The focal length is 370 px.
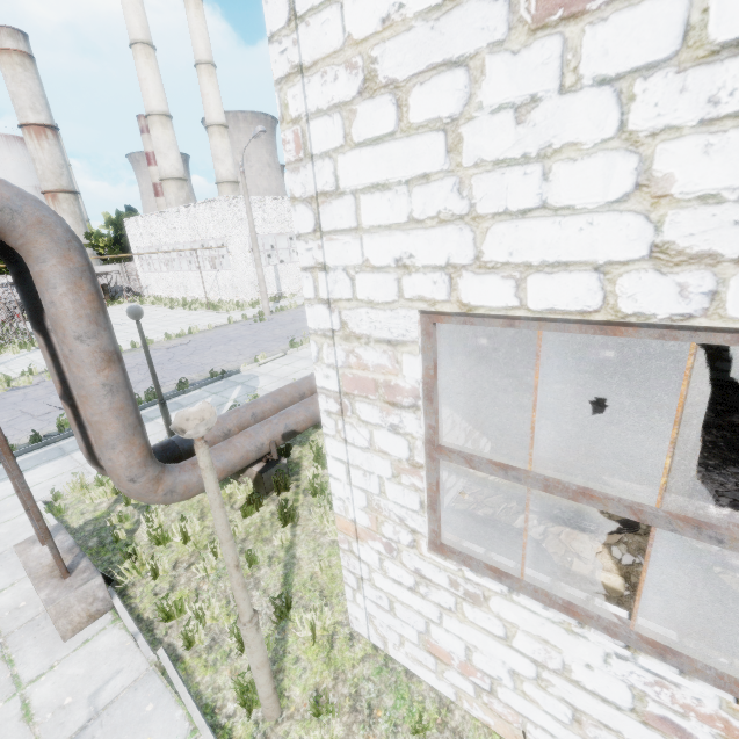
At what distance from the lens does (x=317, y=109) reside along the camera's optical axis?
249 centimetres

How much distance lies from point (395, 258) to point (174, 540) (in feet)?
19.7

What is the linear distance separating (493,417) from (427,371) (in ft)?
15.1

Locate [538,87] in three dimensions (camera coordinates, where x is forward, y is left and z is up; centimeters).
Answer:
(174, -79, 132)

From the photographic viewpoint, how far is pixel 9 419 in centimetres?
1145

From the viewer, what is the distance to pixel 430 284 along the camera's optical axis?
2.40 meters

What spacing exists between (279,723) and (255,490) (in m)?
3.86

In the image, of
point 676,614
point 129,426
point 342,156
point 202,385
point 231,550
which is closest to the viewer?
point 342,156

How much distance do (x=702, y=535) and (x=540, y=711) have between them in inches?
87.3

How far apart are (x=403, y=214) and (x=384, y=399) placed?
4.50 feet

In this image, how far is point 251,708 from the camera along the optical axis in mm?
3721

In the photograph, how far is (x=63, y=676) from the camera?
13.8 ft

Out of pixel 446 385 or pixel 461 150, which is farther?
pixel 446 385

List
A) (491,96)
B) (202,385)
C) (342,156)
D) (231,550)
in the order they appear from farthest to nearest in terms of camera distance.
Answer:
(202,385) → (231,550) → (342,156) → (491,96)

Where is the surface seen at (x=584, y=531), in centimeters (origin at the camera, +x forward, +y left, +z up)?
(423, -245, -185)

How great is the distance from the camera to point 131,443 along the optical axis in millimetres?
4897

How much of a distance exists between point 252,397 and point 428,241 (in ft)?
31.0

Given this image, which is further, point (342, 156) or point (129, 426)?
point (129, 426)

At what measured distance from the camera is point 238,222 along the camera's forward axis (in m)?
27.8

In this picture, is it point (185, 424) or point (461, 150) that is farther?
point (185, 424)

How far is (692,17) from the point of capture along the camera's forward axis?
1394 millimetres

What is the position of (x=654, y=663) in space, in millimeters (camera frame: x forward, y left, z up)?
(2305, -1768, -1816)

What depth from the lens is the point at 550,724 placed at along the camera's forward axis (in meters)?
3.00
